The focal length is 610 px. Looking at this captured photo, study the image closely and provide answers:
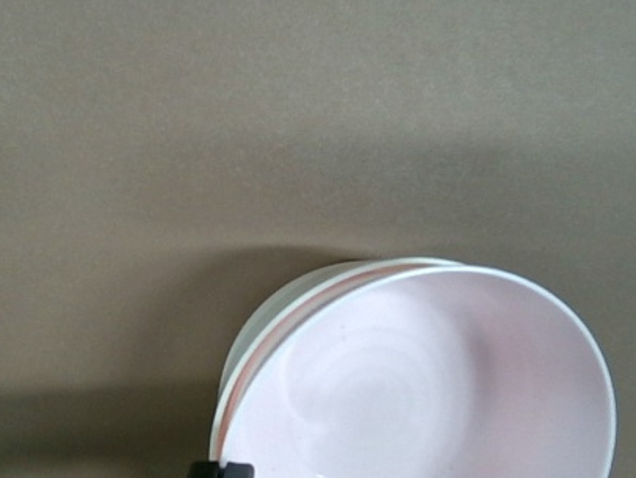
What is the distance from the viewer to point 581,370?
0.614 feet

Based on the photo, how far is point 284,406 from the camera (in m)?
0.199

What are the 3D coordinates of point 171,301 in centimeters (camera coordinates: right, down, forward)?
(-4.8, 2.1, 19.5)

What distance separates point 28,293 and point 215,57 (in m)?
0.093

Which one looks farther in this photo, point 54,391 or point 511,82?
point 511,82

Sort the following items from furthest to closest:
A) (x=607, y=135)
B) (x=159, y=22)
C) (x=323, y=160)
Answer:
(x=607, y=135) > (x=323, y=160) > (x=159, y=22)

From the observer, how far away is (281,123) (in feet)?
0.646

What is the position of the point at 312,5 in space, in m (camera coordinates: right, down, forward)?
(-0.002, -0.071, 0.194)

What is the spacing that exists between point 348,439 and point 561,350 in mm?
75

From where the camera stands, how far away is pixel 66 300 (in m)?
0.184

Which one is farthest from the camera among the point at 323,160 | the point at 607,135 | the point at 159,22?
the point at 607,135

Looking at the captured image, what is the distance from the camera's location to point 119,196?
184mm

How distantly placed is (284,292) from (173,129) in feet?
0.205

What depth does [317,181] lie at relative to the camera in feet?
0.670

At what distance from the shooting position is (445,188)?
0.721ft

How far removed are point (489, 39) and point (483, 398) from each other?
12.1 centimetres

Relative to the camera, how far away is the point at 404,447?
21.3 centimetres

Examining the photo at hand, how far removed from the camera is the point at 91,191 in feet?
0.596

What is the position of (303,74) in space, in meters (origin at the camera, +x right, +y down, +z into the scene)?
(-0.005, -0.051, 0.197)

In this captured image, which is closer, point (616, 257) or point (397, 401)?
point (397, 401)

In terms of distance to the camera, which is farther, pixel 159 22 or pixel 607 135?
pixel 607 135

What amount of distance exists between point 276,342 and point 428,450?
0.272 feet

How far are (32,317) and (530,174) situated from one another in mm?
179
